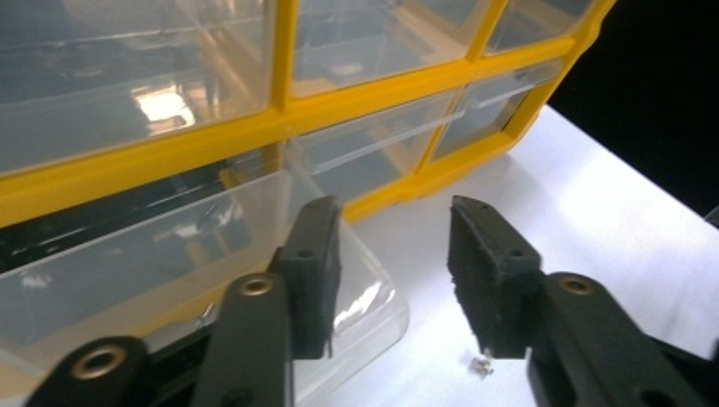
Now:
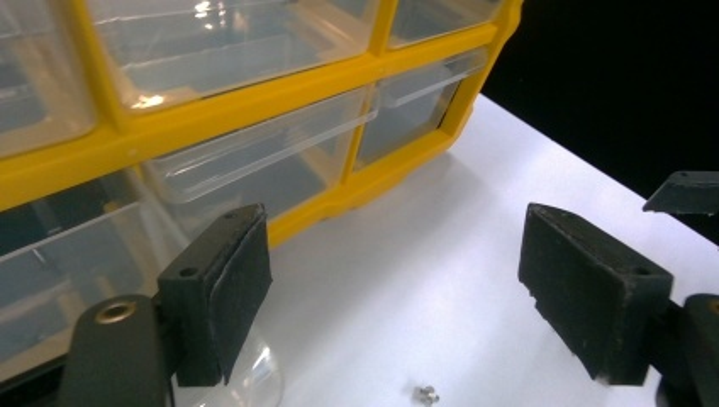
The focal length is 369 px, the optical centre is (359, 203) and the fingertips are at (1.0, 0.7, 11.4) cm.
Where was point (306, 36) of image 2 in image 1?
[407, 40]
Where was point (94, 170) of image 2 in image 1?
[260, 140]
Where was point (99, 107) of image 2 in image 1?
[273, 90]
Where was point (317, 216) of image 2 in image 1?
[392, 200]
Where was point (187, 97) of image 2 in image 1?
[328, 88]
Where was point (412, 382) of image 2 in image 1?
[470, 354]
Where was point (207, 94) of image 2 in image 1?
[341, 86]
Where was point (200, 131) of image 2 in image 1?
[333, 116]
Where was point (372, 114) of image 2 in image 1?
[460, 113]
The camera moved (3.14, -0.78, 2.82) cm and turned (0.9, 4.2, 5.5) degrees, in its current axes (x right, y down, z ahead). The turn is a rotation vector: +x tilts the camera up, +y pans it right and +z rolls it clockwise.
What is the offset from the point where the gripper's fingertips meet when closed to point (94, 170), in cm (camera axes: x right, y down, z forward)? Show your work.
Match in image 1: (260, 140)
Lens distortion: small
Corrected for the turn = (260, 140) rotated by (-0.9, -4.2, -5.5) degrees = (225, 156)
Shift in x = 225 - 94 = 131 px
Pixels from centre = 225 - 359 = -134 px
Depth = (focal length · move right - pixels from centre · move ahead) / shift = (369 · 3.14 - (-134) · 2.82) / 131 = (1158.66 - (-377.88)) / 131 = 1536.54 / 131 = 11.7 cm
Right of the camera = (x - centre x) · depth / focal length = (94 - 359) · 11.7 / 369 = -8.4 cm
Down from the camera = (y - centre y) · depth / focal length = (170 - 203) · 11.7 / 369 = -1.0 cm
From the fingertips = (right, down, depth) - fingertips = (-8.4, -1.0, 11.7) - (1.0, 0.7, 11.4) = (-9.4, -1.7, 0.3) cm
Between the fingers? no
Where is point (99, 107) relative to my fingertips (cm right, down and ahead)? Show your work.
Match in image 1: (273, 90)
Lens distortion: small
Corrected for the turn = (273, 90) rotated by (-0.9, -4.2, -5.5) degrees = (234, 104)
Shift in x = 234 - 99 = 135 px
Pixels from centre = 234 - 359 = -125 px
Depth = (focal length · move right - pixels from centre · move ahead) / shift = (369 · 3.14 - (-125) · 2.82) / 135 = (1158.66 - (-352.5)) / 135 = 1511.16 / 135 = 11.2 cm
Right of the camera = (x - centre x) · depth / focal length = (99 - 359) · 11.2 / 369 = -7.9 cm
Down from the camera = (y - centre y) · depth / focal length = (107 - 203) · 11.2 / 369 = -2.9 cm
From the fingertips = (right, down, depth) - fingertips = (-7.9, -2.9, 11.2) - (1.0, 0.7, 11.4) = (-8.9, -3.6, -0.2) cm
Between the fingers? no
